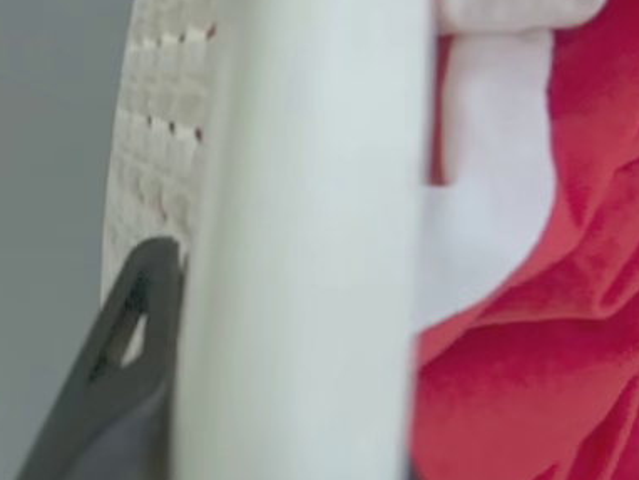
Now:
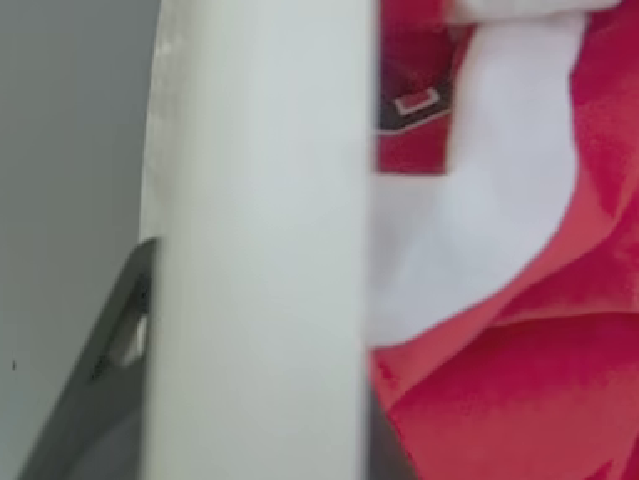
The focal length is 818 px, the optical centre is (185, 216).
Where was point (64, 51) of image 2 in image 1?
[9, 8]
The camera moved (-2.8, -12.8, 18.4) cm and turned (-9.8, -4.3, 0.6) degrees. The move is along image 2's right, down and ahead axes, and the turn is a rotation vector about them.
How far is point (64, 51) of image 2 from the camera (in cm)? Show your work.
Same point in image 1: (9, 8)
Lens distortion: small
With the camera's turn undone = (9, 8) rotated by (9.8, 4.3, -0.6) degrees = (61, -144)
Disparity in y = -144 - 51 = -195 px
Pixels from centre = -144 - 216 = -360 px
Depth = (focal length * move down - pixels from centre * move ahead) / disparity = (818 * (-12.8) - (-360) * 18.4) / (-195) = (-10470.4 - (-6624)) / (-195) = -3846.4 / (-195) = 19.7 cm
